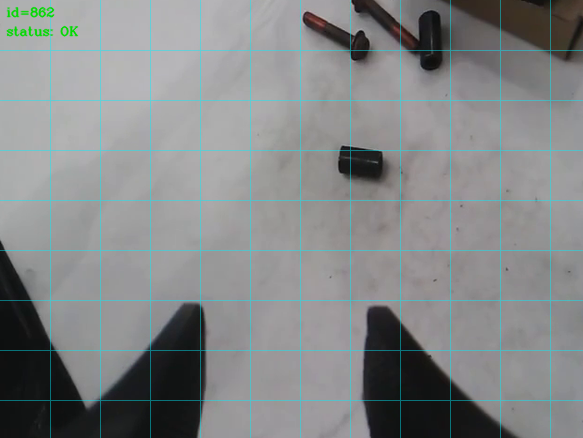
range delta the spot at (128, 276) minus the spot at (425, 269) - 0.081 meters
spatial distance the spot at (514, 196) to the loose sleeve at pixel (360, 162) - 0.096 meters
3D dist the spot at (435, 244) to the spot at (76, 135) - 0.336 meters
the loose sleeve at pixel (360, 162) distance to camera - 0.313 meters
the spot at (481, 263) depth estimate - 0.280 meters
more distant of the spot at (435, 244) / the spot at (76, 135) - the spot at (76, 135)
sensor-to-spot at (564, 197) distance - 0.272 meters
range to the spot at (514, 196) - 0.285 meters
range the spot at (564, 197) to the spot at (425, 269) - 0.090 meters
